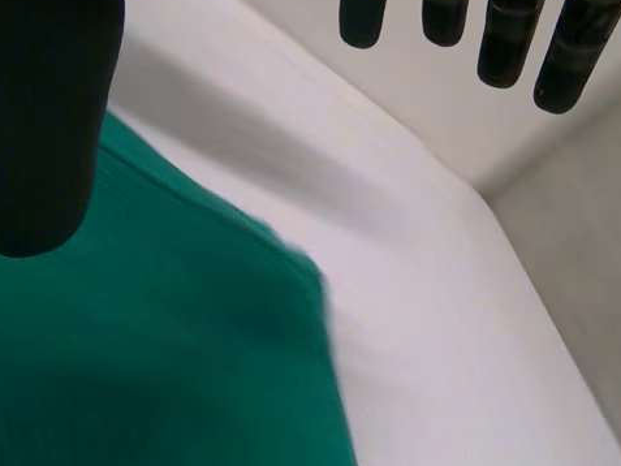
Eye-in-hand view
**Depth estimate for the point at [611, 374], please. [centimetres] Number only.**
59.4

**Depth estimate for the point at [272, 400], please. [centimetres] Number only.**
23.9

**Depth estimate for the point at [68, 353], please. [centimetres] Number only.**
18.7

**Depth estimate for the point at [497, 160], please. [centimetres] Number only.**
81.2

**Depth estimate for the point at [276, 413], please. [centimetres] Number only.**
23.6

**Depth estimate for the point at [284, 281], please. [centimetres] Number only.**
30.1

